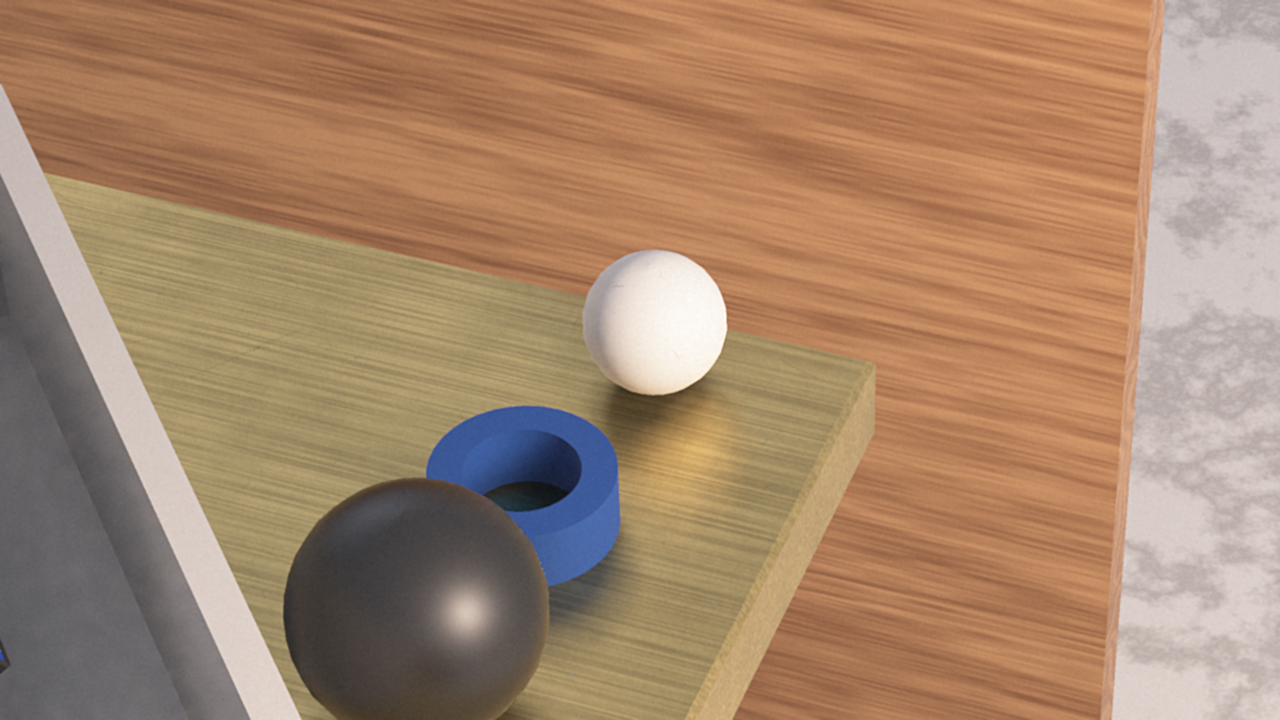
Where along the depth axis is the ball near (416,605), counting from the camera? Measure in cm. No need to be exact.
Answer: The depth is 94 centimeters.
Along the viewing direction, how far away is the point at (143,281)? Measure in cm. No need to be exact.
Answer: 113 centimeters.
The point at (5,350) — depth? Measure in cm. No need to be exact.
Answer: 110 centimeters, roughly.
